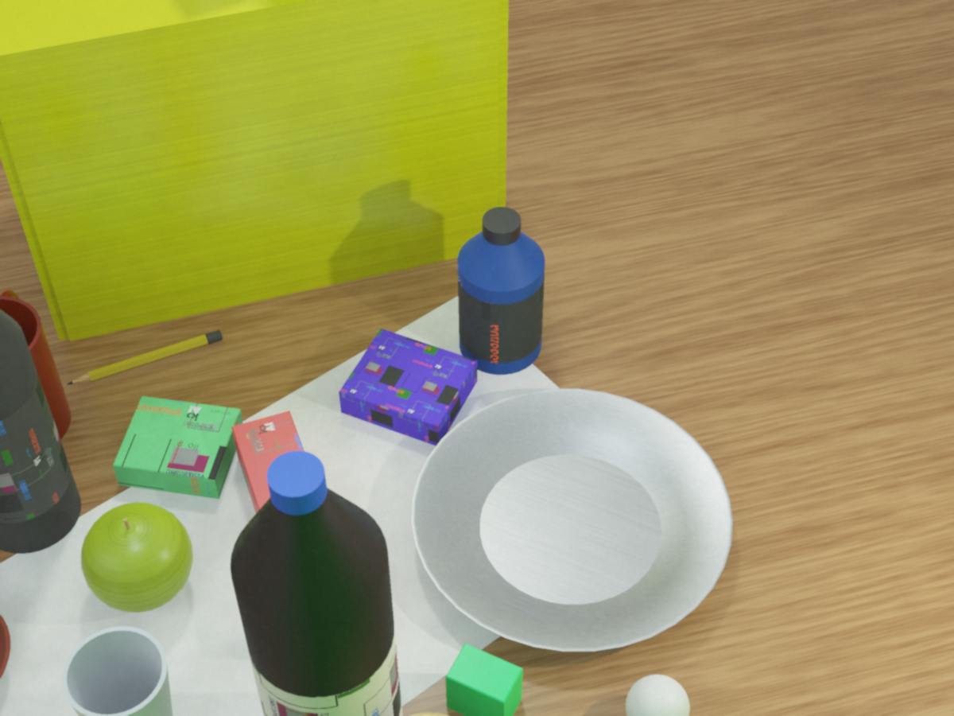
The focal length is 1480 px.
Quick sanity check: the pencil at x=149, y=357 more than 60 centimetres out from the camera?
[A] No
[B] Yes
B
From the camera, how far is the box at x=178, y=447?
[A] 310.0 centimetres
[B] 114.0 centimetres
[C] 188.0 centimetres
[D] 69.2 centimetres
B
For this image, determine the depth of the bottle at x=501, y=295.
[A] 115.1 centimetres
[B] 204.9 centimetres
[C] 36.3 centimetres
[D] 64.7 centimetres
A
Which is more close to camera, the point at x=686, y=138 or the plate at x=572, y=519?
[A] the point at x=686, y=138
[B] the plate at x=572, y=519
B
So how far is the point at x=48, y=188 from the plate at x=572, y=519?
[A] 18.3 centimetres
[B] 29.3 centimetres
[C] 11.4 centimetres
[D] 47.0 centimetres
D
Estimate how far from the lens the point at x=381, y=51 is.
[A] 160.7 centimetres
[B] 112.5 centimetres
B
